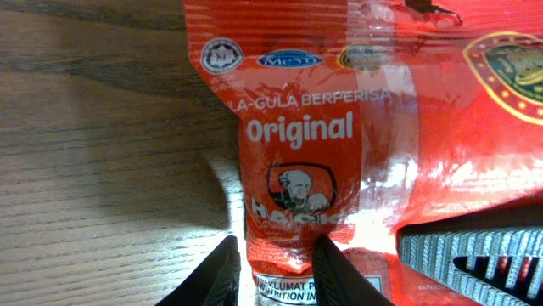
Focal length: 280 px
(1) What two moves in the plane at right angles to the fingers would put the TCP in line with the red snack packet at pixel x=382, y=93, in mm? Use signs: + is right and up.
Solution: +28, +55
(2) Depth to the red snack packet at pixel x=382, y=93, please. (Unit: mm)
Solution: 69
